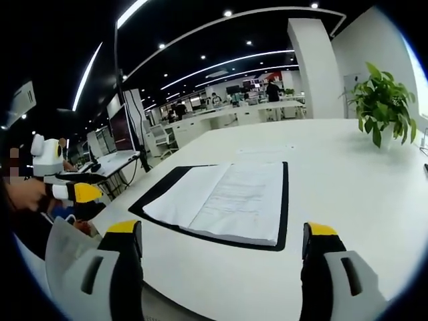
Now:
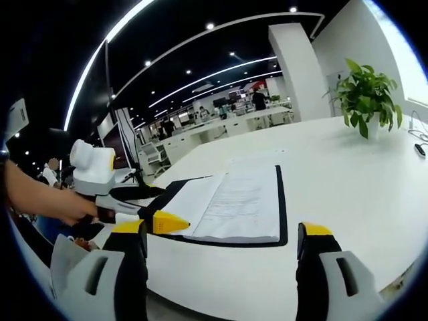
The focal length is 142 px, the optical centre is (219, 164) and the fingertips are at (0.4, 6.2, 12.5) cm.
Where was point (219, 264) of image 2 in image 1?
[213, 261]
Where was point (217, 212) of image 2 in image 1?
[216, 206]
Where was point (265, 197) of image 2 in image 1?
[268, 195]
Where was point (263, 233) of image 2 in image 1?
[261, 235]
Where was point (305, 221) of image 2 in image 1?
[311, 221]
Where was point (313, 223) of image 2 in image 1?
[318, 224]
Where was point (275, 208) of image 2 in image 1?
[276, 209]
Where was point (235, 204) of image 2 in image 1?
[236, 199]
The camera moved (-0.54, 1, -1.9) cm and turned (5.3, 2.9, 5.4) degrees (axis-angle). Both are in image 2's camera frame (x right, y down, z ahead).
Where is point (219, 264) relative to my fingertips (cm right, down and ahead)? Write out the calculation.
Match in image 1: (213, 261)
Lens distortion: large, but it mostly cancels out here
Corrected for the turn = (213, 261) rotated by (-5.3, -2.9, -5.4) degrees = (216, 282)
Parallax in y = 282 - 264 = 18 px
Pixels from centre = 282 - 164 = 118 px
Depth = (focal length * move down - pixels from centre * move ahead) / parallax = (142 * 1 - 118 * (-1.9)) / 18 = (142 - (-224.2)) / 18 = 366.2 / 18 = 20.3 cm
Right of the camera ~ 0.0 cm
Down from the camera ~ 17.6 cm
Offset = (right, down, depth) - fingertips = (0.0, 17.6, 20.3) - (0.4, 6.2, 12.5) = (-0.4, 11.4, 7.8) cm
Would the fingertips close on that exact spot? no
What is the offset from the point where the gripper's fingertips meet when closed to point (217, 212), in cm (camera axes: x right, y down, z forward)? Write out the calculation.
Match in image 1: (216, 206)
Lens distortion: small
Corrected for the turn = (216, 206) rotated by (-5.3, -2.9, -5.4) degrees = (213, 221)
Parallax in y = 221 - 212 = 9 px, too small to triangulate
Estimated depth ~ 33.3 cm
Right of the camera ~ -0.7 cm
Down from the camera ~ 12.0 cm
Offset = (right, down, depth) - fingertips = (-0.7, 12.0, 33.3) - (0.4, 6.2, 12.5) = (-1.1, 5.8, 20.8) cm
Would the fingertips close on that exact spot? no
